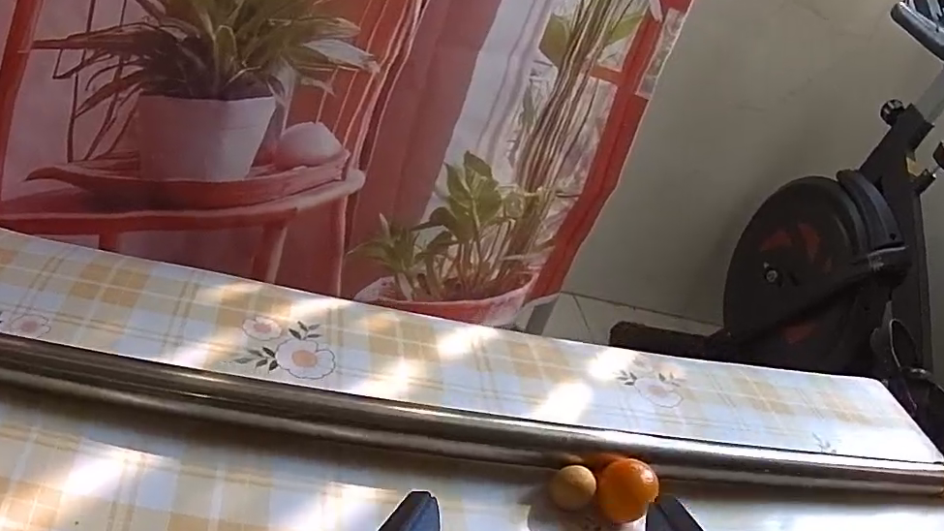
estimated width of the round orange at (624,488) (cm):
3.6
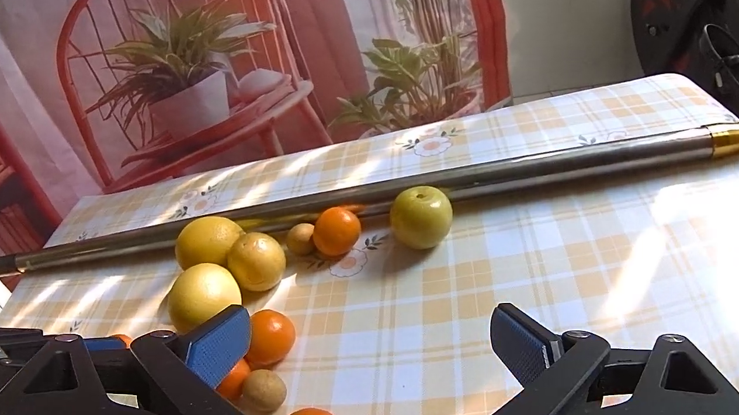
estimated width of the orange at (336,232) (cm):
3.4
